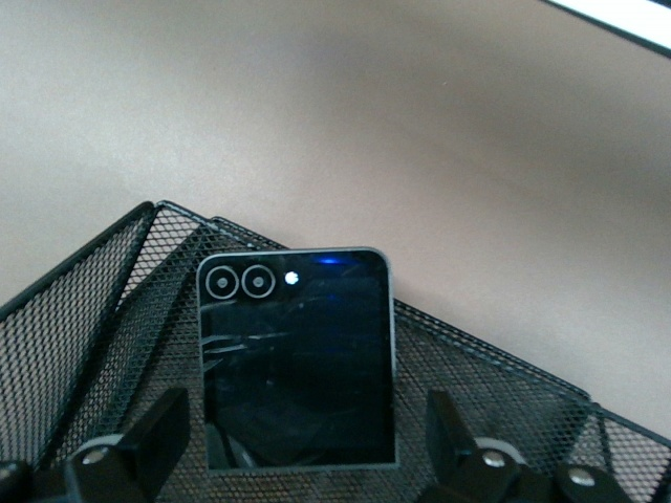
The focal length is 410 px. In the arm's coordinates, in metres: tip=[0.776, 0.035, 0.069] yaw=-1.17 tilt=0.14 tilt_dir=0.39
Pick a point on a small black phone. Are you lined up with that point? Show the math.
Small black phone: pixel (297, 358)
Where the gripper would land: (311, 400)
Offset right in the picture ≈ -0.005 m
Offset up in the picture ≈ 0.019 m
Picture right, in the arm's axes = (cos(yaw), sin(yaw)) = (cos(-1.17), sin(-1.17)) = (0.390, -0.921)
Picture up, in the arm's axes = (-sin(yaw), cos(yaw)) = (0.921, 0.390)
Move = offset right × picture right + offset up × picture up = -0.005 × (0.390, -0.921) + 0.019 × (0.921, 0.390) = (0.016, 0.012) m
Target = tip + move = (0.776, 0.035) + (0.016, 0.012) = (0.792, 0.047) m
Length of the move = √(0.016² + 0.012²) = 0.02000 m
Lined up (within 0.02 m)? 0.02000 ≥ 0.02, so no
